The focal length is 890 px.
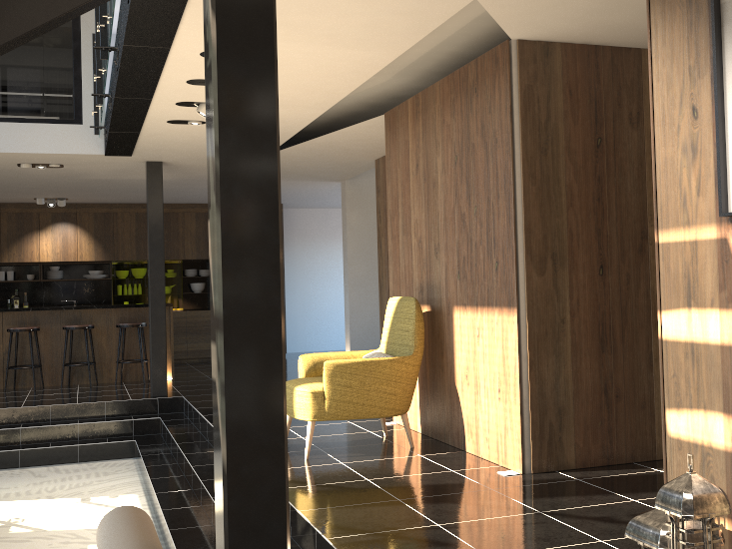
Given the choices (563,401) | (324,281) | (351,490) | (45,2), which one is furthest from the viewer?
(324,281)

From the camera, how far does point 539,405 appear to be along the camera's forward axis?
5457 millimetres

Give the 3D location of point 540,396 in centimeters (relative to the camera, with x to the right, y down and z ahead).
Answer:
(108, 76, 546)

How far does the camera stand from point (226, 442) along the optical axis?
7.84 feet

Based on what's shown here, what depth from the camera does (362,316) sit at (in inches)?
492

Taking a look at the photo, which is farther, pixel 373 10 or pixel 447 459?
pixel 447 459

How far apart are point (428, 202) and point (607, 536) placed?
3299 mm

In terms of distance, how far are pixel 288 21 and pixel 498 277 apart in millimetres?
2055

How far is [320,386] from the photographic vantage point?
6.22 metres

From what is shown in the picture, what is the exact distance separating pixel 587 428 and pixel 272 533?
356 cm

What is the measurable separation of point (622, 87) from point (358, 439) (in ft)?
10.7

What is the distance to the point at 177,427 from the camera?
897 centimetres

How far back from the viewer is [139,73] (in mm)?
6049

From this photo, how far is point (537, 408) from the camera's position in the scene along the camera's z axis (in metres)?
5.45

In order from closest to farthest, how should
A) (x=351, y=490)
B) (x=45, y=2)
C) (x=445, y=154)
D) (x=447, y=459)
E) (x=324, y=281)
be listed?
1. (x=45, y=2)
2. (x=351, y=490)
3. (x=447, y=459)
4. (x=445, y=154)
5. (x=324, y=281)

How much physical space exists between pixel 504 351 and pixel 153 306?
18.5ft

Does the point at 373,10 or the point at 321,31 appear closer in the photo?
the point at 373,10

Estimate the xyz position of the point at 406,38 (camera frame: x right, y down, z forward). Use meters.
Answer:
(0.25, -1.45, 5.40)

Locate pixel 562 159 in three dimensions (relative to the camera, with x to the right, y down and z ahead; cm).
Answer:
(124, -73, 555)

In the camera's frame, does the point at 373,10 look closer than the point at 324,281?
Yes

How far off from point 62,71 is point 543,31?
27.7 meters

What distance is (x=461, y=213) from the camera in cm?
619

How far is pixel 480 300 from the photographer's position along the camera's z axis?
233 inches
